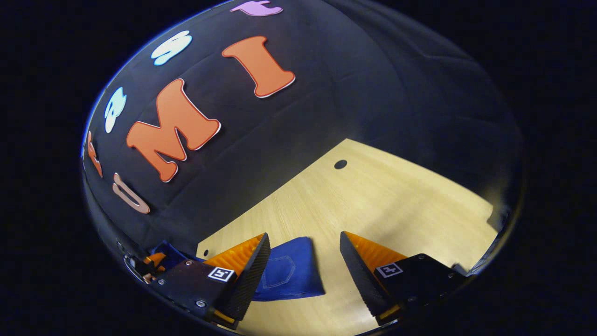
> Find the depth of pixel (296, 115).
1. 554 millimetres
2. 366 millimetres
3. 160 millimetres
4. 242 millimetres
1
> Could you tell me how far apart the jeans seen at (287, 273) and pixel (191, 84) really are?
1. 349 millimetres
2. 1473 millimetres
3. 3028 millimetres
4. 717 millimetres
4
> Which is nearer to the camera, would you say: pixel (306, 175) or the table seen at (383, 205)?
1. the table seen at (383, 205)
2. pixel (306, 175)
1
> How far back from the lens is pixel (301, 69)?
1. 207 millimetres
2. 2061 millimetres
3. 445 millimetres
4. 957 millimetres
3
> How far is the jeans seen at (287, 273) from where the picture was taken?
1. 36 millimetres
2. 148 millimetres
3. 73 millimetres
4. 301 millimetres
4
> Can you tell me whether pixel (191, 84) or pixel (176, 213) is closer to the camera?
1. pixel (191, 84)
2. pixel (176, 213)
1
